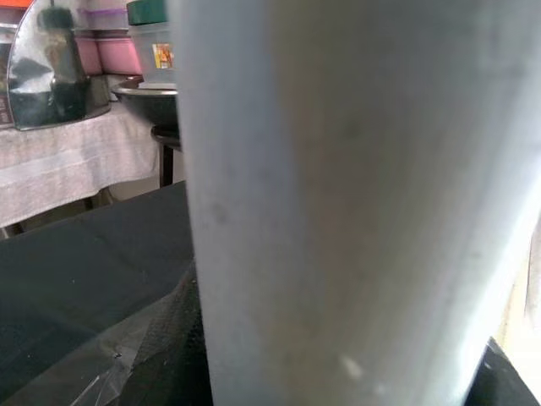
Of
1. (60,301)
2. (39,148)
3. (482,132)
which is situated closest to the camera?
(482,132)

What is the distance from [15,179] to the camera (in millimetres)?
816

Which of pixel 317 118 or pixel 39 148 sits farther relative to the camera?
pixel 39 148

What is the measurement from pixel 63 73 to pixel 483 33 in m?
1.049

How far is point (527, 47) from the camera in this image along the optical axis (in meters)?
0.044

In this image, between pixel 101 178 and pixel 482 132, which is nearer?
pixel 482 132

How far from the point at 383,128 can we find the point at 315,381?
0.153 feet

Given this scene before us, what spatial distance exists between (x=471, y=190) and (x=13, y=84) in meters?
1.006

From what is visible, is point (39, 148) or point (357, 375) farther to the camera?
point (39, 148)

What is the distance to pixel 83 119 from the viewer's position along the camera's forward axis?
909 millimetres

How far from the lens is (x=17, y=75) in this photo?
78.9 centimetres

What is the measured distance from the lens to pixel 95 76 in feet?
3.153

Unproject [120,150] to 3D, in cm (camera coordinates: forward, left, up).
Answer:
(98.8, 44.7, 14.1)

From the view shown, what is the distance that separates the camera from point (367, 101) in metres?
0.047

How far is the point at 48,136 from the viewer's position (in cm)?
85.0

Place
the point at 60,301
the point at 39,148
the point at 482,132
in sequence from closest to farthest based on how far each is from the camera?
the point at 482,132 < the point at 60,301 < the point at 39,148

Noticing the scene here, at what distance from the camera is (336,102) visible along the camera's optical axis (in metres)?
0.047

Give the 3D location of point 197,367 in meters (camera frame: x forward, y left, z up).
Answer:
(0.066, 0.015, -0.033)

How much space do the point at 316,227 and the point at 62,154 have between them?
3.295 feet

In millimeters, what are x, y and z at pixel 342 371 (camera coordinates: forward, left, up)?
(62, -12, -31)

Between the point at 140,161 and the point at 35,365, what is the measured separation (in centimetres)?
88.3

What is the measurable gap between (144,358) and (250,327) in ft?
0.069

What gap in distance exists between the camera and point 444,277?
0.056 m
